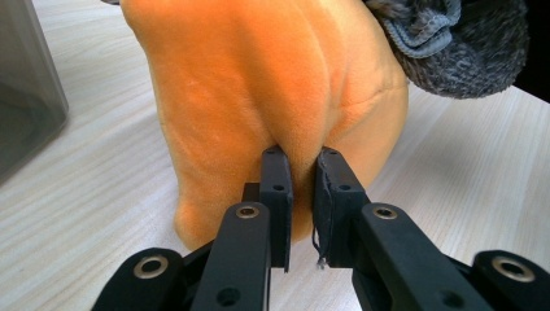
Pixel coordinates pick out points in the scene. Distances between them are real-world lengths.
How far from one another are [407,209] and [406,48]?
106mm

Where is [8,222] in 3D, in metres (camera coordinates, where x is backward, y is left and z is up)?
(-0.138, 0.132, -0.033)

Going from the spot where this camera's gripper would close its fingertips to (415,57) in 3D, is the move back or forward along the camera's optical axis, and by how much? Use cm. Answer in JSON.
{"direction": "forward", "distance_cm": 2.4}

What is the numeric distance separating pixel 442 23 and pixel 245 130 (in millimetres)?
104

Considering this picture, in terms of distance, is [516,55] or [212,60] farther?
[516,55]

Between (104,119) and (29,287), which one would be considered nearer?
(29,287)

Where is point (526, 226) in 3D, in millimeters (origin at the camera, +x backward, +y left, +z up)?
(-197, -176, -50)

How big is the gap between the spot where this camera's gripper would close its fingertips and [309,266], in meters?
0.065

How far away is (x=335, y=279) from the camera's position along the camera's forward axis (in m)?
0.150

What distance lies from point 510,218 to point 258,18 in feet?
0.736

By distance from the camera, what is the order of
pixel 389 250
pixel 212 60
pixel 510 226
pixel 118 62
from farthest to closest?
pixel 118 62, pixel 510 226, pixel 212 60, pixel 389 250

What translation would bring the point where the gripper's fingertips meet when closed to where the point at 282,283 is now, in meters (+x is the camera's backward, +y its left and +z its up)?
(-0.030, 0.006, -0.058)

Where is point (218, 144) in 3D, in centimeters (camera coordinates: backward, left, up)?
(-9.5, 1.9, 0.4)

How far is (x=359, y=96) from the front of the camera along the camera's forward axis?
9.9 centimetres

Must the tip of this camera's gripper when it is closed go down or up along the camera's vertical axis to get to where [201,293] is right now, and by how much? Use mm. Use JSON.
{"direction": "down", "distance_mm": 17}

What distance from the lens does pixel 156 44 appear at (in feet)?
0.284

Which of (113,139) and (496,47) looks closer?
(496,47)

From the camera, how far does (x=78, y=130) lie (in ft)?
0.588

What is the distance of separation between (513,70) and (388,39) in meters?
0.066

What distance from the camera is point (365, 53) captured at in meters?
0.102

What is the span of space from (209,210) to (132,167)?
8.8 cm

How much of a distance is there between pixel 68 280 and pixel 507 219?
0.881ft

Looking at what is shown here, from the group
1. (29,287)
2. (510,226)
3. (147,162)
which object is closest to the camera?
(29,287)

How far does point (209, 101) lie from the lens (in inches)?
3.57

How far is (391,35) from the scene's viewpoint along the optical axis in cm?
13.6

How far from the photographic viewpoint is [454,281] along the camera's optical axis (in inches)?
1.95

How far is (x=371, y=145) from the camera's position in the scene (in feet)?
0.370
